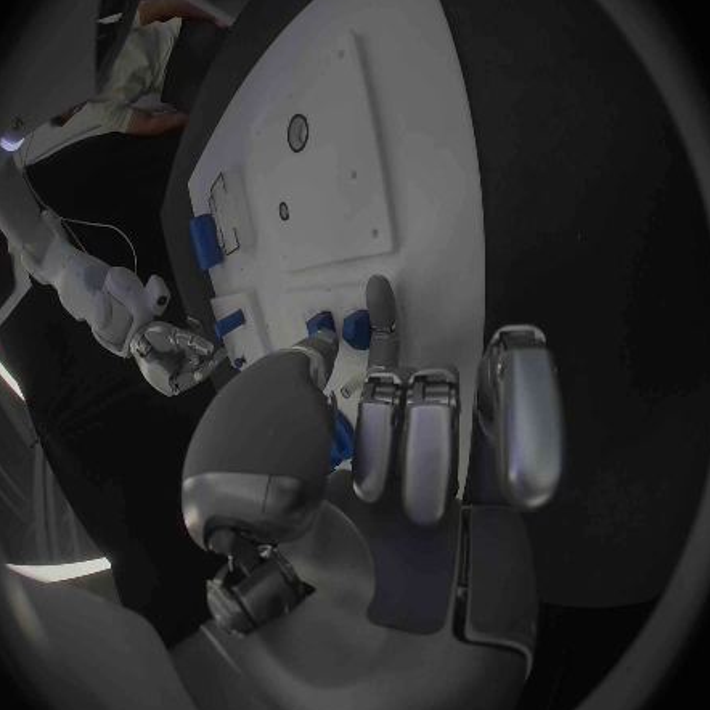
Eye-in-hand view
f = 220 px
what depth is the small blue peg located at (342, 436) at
21.8 cm

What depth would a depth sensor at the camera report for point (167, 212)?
38.5 cm

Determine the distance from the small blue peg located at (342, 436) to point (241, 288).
19.2 cm

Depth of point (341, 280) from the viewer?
15.8 cm

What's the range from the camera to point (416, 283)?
12.6 cm

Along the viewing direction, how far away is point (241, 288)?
25.3 cm

